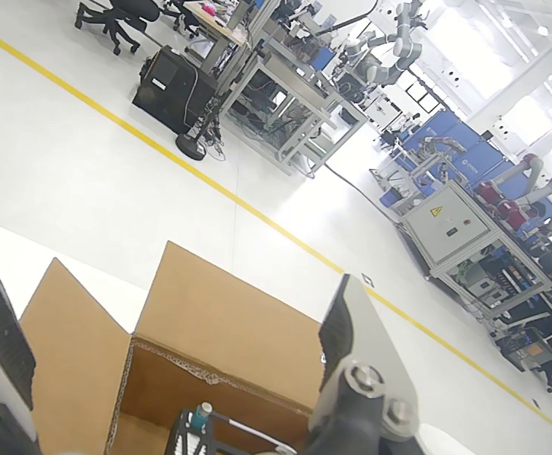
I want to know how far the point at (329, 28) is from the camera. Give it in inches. 181.3 inches from the camera.
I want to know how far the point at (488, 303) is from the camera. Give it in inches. 201.8 inches from the camera.
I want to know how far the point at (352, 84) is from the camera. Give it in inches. 176.3 inches from the camera.
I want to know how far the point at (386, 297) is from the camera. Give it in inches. 135.6 inches from the camera.
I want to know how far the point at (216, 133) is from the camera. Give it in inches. 129.0 inches from the camera.
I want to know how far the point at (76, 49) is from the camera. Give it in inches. 101.8 inches from the camera.
